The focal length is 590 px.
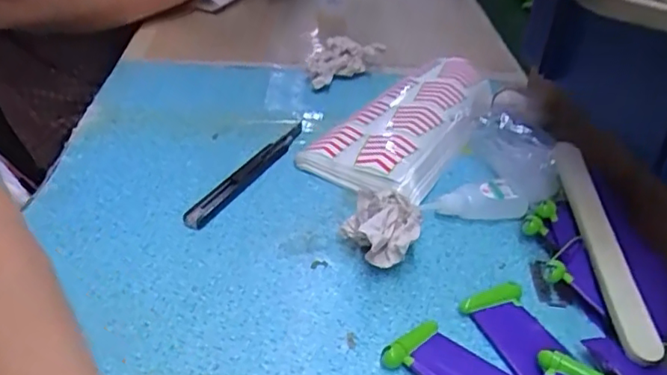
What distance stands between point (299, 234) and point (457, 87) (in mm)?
229

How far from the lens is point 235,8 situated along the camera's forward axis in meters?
0.707

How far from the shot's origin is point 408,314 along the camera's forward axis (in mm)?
363

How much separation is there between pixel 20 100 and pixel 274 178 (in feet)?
1.335

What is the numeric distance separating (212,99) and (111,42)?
0.174m

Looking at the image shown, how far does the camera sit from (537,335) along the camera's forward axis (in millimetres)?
350

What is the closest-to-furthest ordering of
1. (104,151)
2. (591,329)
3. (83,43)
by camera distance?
(591,329) < (104,151) < (83,43)

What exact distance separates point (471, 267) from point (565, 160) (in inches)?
4.83

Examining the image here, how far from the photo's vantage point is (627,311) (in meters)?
0.369

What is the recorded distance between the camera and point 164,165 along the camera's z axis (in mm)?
460

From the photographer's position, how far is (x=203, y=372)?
0.318m

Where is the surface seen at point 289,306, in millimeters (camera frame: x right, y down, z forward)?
(-27, 72, 359)

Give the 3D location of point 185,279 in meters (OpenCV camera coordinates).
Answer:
(-0.093, 0.057, 0.371)

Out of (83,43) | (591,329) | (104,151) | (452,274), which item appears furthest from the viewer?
(83,43)

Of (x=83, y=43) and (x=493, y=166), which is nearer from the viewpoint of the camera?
(x=493, y=166)

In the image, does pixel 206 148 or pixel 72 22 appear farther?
pixel 72 22

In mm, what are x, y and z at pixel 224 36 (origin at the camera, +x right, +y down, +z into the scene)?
(-134, -185, 726)

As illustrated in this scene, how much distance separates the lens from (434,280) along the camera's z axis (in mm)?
391

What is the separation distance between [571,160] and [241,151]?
257mm

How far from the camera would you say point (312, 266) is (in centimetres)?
39.1

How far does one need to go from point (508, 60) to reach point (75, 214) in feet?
1.424

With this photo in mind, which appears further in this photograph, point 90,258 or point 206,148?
point 206,148

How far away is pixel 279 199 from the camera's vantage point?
0.439 m
